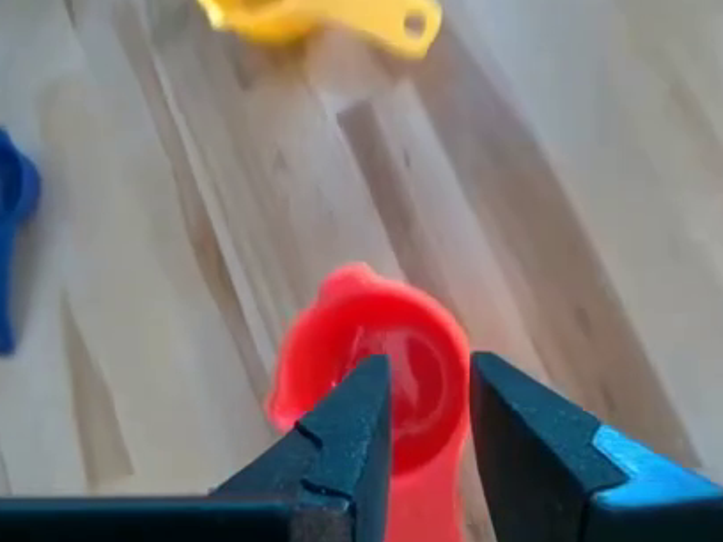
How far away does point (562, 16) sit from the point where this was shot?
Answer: 11.2 inches.
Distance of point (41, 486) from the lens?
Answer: 13.3 inches.
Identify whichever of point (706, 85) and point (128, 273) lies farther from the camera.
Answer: Point (128, 273).
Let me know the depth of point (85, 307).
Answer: 13.6 inches.
